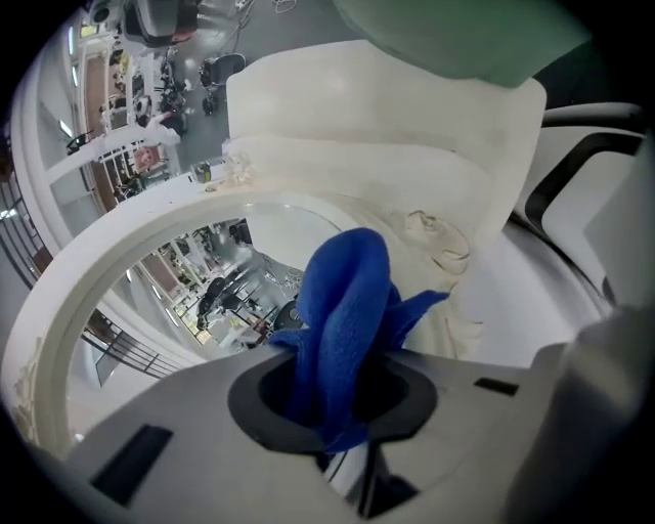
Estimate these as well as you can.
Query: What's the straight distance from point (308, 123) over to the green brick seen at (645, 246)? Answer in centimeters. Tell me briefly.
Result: This photo doesn't show any green brick.
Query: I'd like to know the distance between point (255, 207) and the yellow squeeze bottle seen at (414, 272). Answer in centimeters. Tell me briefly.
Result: I can't see the yellow squeeze bottle here.
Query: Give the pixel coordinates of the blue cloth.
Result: (343, 307)
